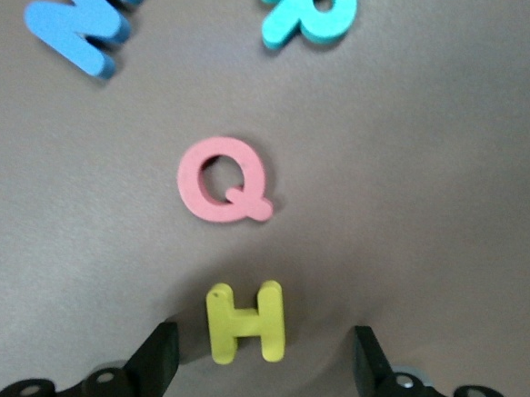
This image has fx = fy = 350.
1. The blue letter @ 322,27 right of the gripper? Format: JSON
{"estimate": true}
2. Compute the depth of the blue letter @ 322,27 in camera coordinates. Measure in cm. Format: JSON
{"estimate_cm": 12.2}
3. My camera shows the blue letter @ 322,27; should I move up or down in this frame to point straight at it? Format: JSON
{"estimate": "up"}
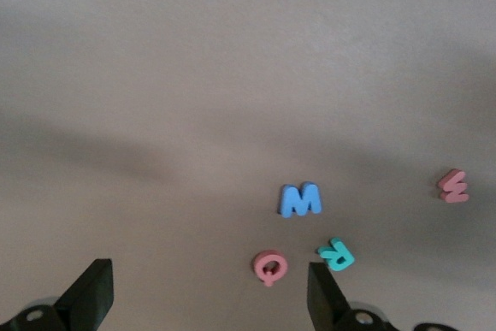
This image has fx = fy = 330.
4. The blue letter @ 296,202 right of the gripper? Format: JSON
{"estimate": true}
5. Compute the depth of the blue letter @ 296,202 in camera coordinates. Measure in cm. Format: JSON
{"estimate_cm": 31.1}
